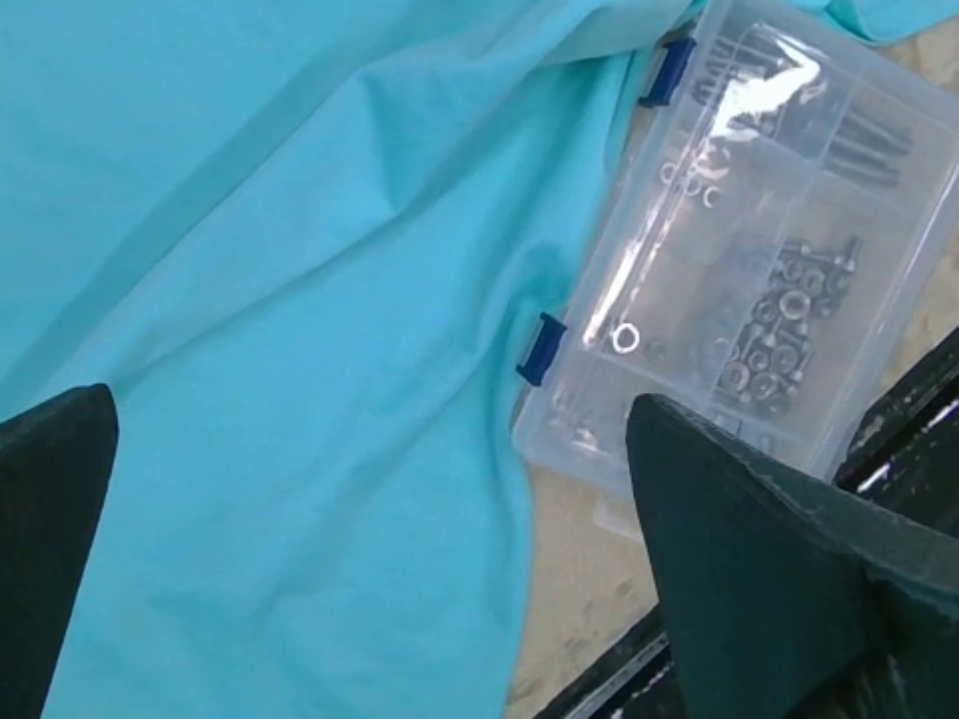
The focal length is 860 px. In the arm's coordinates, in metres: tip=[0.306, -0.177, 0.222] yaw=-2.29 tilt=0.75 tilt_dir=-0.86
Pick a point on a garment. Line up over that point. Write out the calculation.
Garment: at (186, 158)
Spot straight below the gripper: (326, 274)
Offset right in the picture ≈ -0.055 m
Offset up in the picture ≈ 0.046 m
Picture right, in the arm's axes = (cos(yaw), sin(yaw)) = (cos(-2.29), sin(-2.29)) = (-0.659, -0.752)
Picture up, in the arm's axes = (-sin(yaw), cos(yaw)) = (0.752, -0.659)
Move = offset right × picture right + offset up × picture up = -0.055 × (-0.659, -0.752) + 0.046 × (0.752, -0.659) = (0.071, 0.011) m
Goal = tip + move = (0.306, -0.177) + (0.071, 0.011) = (0.377, -0.166) m
Length of the move = √(0.071² + 0.011²) = 0.072 m
Lined up before moving (within 0.02 m)? 0.072 ≥ 0.02, so no
